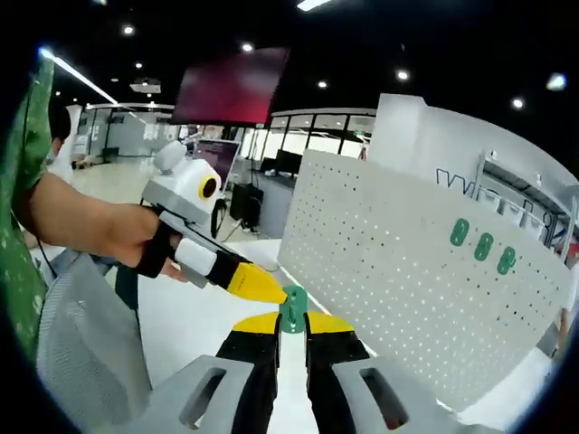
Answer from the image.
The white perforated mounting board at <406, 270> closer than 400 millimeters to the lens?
yes
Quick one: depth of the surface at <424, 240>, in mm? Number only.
268
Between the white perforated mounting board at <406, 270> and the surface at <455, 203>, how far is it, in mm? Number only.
147
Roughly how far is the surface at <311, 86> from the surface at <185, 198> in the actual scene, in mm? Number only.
4543
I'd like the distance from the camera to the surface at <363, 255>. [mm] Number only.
370
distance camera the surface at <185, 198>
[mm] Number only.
159
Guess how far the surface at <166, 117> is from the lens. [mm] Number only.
4660
